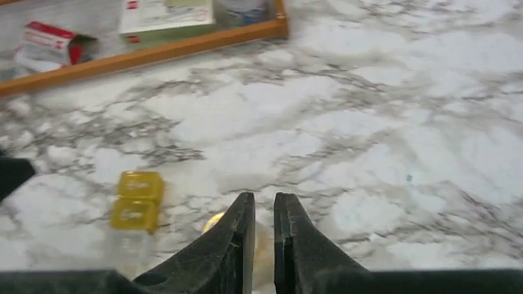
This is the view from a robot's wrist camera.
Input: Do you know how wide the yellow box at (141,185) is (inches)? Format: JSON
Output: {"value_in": 1.1}
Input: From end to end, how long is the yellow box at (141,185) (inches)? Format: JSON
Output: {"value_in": 1.7}
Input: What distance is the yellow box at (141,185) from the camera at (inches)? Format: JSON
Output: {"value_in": 15.4}
